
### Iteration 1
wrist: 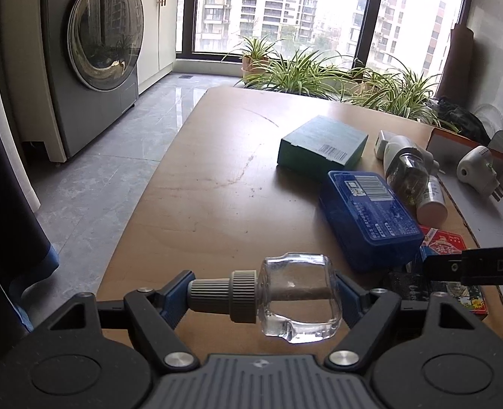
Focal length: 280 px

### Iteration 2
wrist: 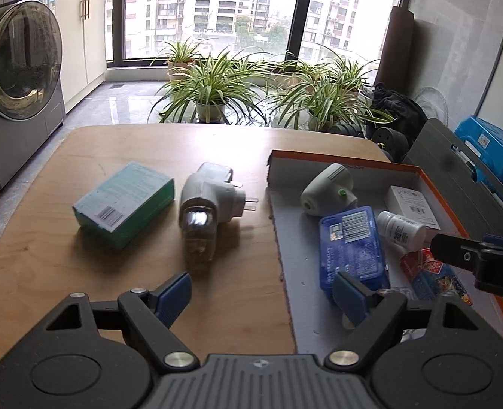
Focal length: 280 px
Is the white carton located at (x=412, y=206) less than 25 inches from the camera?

yes

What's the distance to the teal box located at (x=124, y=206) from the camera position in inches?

That's 10.3 inches.

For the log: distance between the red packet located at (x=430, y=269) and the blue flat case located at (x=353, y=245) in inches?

4.4 inches

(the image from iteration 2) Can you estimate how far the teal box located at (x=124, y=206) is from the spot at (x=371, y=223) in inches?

It comes to 9.5 inches.

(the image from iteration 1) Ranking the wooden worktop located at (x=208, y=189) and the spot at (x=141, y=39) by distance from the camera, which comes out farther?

It's the spot at (x=141, y=39).

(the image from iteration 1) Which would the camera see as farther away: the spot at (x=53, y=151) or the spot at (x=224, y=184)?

That's the spot at (x=53, y=151).

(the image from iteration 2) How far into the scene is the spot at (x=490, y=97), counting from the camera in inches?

That's 33.6 inches.

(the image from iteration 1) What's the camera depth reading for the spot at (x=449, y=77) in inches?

Close to 51.0 inches.

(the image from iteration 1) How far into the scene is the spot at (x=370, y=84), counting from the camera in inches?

Around 52.6 inches.

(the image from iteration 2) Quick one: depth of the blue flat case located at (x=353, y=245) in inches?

Approximately 9.3 inches.

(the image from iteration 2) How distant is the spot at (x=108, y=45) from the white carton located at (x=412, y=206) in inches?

They're about 80.1 inches apart.

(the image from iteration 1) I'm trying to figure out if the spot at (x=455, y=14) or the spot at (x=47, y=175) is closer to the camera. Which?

That would be the spot at (x=47, y=175).

